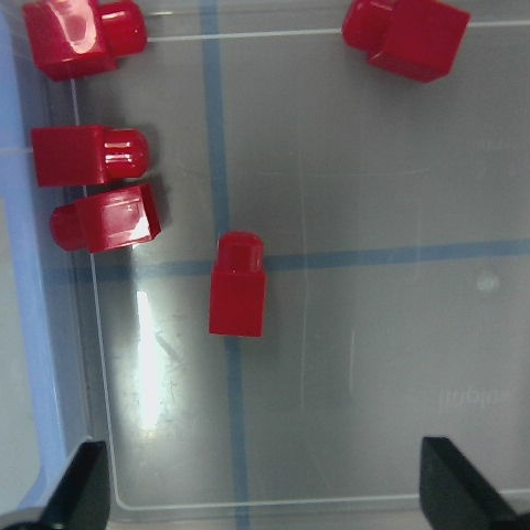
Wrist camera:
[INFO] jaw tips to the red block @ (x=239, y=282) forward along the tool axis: 0.13 metres
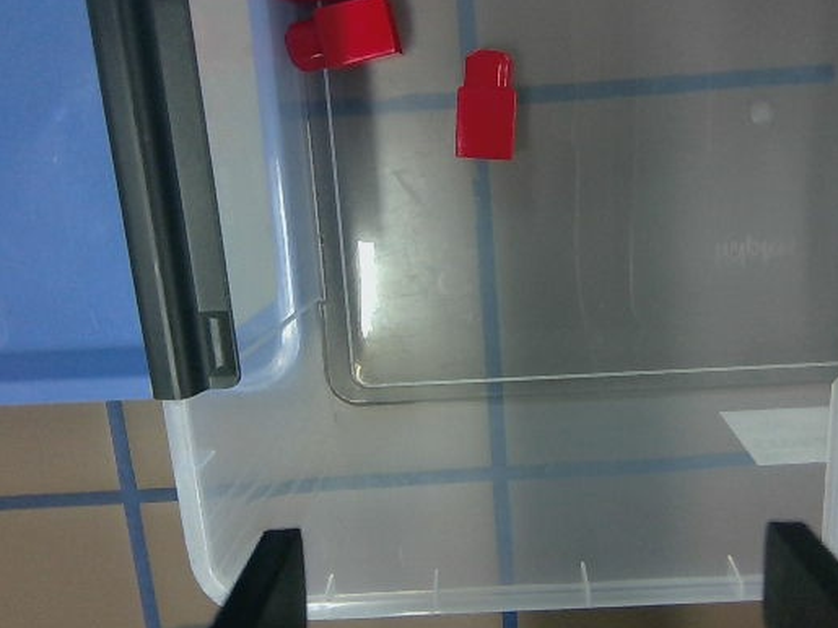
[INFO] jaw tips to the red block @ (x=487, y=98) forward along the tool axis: 0.25 metres
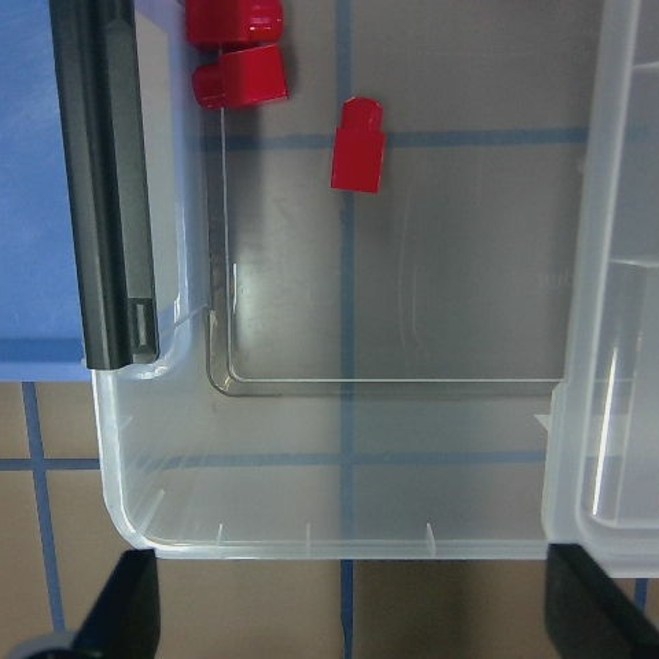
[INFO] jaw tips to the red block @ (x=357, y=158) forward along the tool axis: 0.25 metres
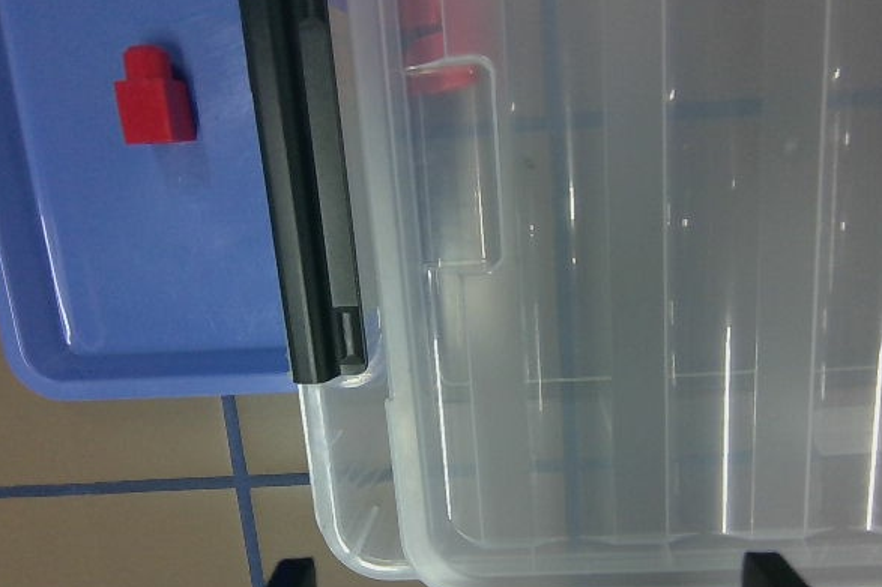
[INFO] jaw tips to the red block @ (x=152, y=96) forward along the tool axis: 0.28 metres
